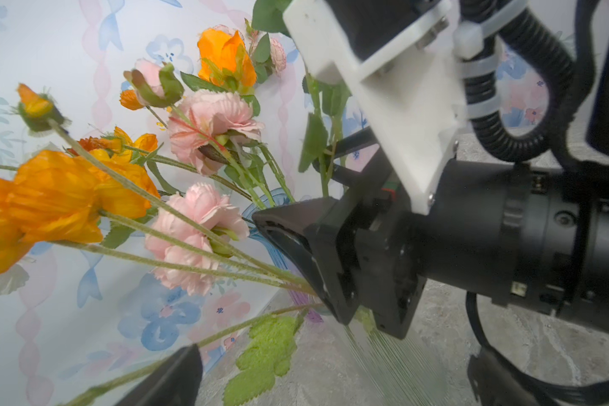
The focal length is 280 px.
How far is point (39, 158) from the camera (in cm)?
15.6
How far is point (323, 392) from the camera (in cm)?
41.3
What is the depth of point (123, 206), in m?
0.19
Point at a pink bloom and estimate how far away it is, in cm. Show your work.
Position in the image: (217, 113)
Edge pixels: (174, 154), (245, 102)
Size in the image = √((245 − 174)² + (154 − 102)²) = 88 px
Actual size ≈ 6.7 cm
Depth = focal length × actual size / size in the image = 280 × 6.7 / 88 = 21.3 cm
